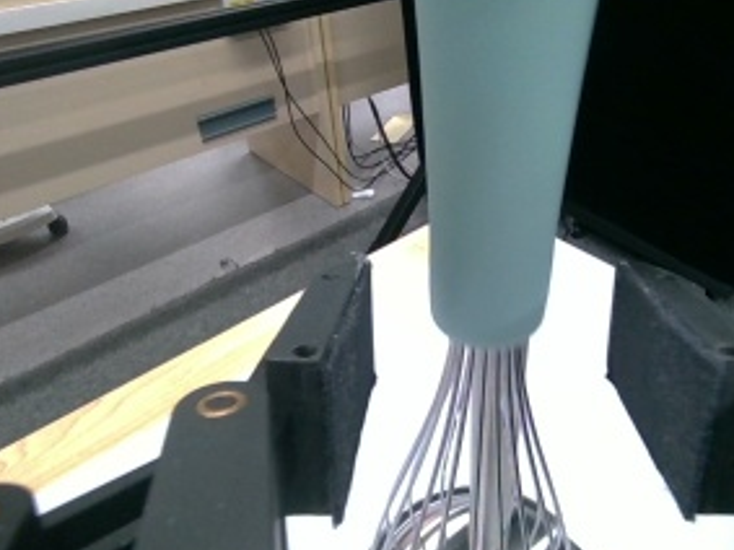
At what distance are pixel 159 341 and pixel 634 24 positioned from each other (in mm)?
1236

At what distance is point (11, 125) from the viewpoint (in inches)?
48.75

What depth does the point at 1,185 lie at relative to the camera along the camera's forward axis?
1.28 metres

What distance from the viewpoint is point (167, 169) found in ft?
7.07

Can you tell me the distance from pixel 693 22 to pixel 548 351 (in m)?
0.61

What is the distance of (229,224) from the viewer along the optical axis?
1.83m

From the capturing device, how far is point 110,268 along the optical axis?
5.578ft

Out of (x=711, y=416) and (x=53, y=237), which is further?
(x=53, y=237)

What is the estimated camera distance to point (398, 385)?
44.3 centimetres

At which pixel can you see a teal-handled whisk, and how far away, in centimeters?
(496, 156), 7.8 centimeters

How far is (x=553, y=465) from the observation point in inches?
14.60

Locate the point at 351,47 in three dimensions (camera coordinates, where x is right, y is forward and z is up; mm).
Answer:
(-39, 1583, 634)

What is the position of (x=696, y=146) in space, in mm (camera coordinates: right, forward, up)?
(517, 826, 202)

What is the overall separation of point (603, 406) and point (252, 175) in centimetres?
182.1

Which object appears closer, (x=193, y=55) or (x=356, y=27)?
(x=193, y=55)

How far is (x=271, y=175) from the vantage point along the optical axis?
6.757 feet

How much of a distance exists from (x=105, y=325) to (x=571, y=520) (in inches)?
55.41

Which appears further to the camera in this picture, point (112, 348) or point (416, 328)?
point (112, 348)
